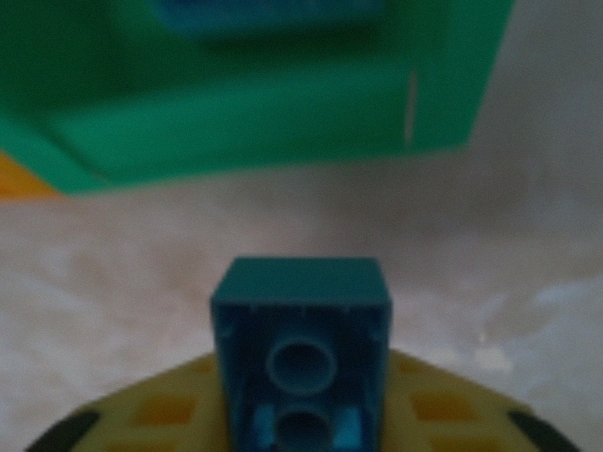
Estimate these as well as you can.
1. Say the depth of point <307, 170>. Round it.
0.13m
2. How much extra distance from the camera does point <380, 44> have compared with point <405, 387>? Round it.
0.04m
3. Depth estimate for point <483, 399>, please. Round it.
0.07m
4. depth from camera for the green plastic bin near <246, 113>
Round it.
0.09m
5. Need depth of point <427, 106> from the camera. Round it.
0.08m
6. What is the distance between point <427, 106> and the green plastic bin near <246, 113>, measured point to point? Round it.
0.04m
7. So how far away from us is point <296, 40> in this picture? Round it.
0.12m
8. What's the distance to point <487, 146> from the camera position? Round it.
0.12m
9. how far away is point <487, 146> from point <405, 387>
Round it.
0.09m
